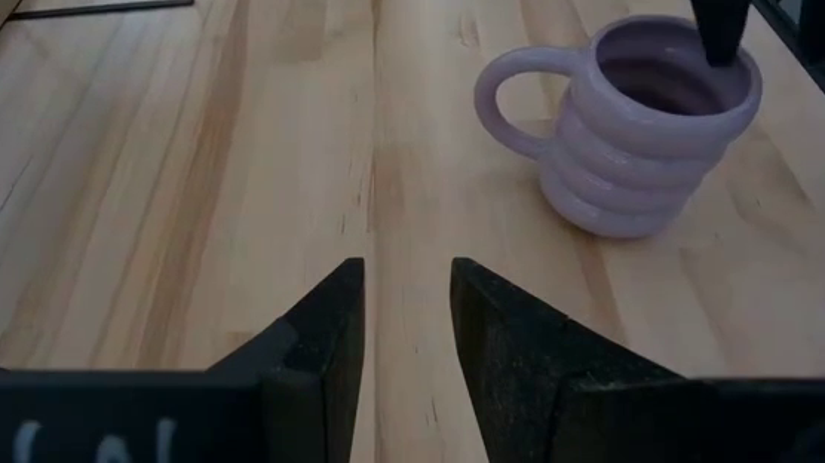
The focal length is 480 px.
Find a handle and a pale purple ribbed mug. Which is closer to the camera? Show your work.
Handle: pixel (527, 60), depth ≈ 25.6 cm
Pale purple ribbed mug: pixel (669, 122), depth ≈ 21.8 cm
Depths: 21.8 < 25.6
Closer to the camera: pale purple ribbed mug
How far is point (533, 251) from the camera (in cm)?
29.7
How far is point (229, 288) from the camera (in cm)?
29.7
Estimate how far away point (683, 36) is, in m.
0.249
